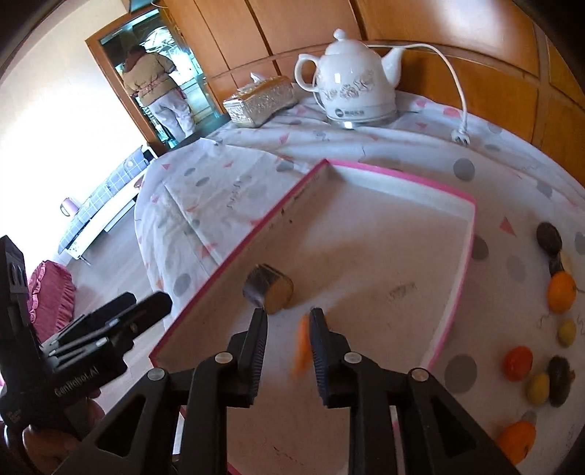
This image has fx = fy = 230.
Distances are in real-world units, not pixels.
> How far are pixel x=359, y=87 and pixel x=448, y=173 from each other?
About 21.1 cm, straight-line.
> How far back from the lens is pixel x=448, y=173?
About 22.2 cm from the camera.
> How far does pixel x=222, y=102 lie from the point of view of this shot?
The camera is 112.6 cm from pixel x=222, y=102.
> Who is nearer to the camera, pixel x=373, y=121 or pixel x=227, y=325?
Pixel x=227, y=325, it seems.
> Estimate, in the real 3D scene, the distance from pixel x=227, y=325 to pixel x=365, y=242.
Somewhere around 15.4 cm.
